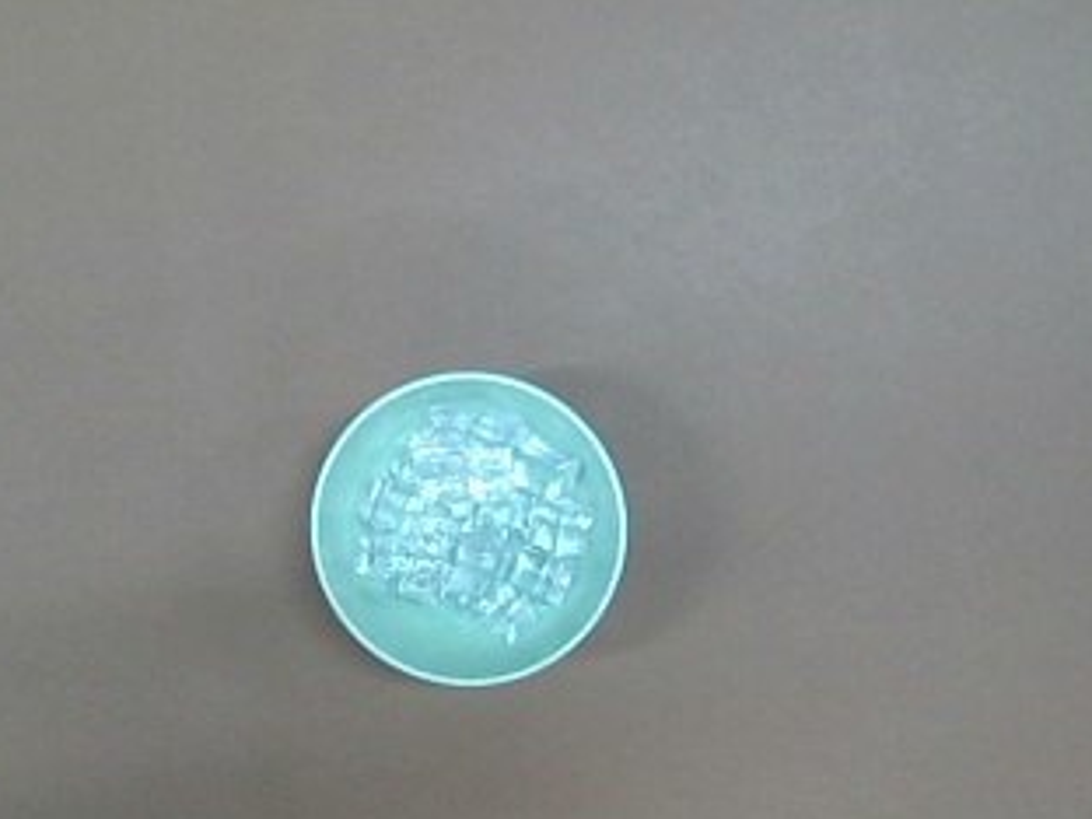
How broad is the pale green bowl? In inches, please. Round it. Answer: 5
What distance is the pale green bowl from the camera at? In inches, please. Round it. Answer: 24
